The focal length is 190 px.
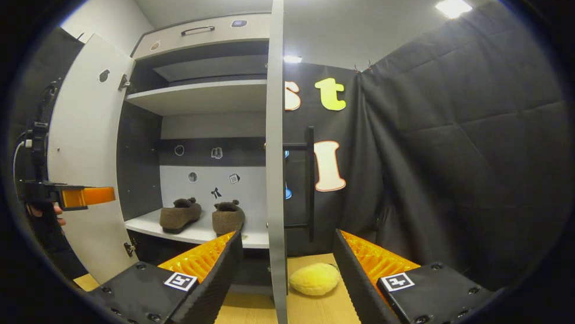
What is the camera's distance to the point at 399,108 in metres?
0.824

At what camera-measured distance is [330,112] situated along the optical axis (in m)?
1.066

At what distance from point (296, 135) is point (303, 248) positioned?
0.713 meters

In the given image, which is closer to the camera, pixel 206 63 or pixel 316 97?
pixel 206 63

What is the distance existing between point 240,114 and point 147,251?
2.268 feet

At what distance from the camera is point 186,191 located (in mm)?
658

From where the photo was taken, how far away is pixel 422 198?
68.3cm

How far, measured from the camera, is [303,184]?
97.4 centimetres

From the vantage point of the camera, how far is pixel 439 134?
59.7 centimetres

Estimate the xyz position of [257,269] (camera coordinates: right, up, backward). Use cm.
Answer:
(-10.0, -40.1, -52.0)

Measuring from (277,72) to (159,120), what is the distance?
716 millimetres

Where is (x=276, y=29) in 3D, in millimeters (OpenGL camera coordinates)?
(-14, 170, -161)

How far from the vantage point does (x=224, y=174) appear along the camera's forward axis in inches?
26.49

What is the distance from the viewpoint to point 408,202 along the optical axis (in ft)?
2.481

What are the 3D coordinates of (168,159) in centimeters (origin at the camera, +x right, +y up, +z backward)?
(-48.7, 0.5, -65.5)

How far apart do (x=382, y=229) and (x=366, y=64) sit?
1399 mm

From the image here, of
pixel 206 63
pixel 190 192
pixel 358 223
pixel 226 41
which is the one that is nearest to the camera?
pixel 226 41

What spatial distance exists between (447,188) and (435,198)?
0.087 m

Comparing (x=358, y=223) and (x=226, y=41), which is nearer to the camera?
(x=226, y=41)

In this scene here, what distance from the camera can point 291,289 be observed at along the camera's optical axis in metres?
0.511

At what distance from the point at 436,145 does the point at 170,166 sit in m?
1.116

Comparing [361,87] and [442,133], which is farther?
[361,87]

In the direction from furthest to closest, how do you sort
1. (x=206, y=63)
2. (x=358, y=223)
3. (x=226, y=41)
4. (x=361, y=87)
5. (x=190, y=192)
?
(x=361, y=87) → (x=358, y=223) → (x=190, y=192) → (x=206, y=63) → (x=226, y=41)
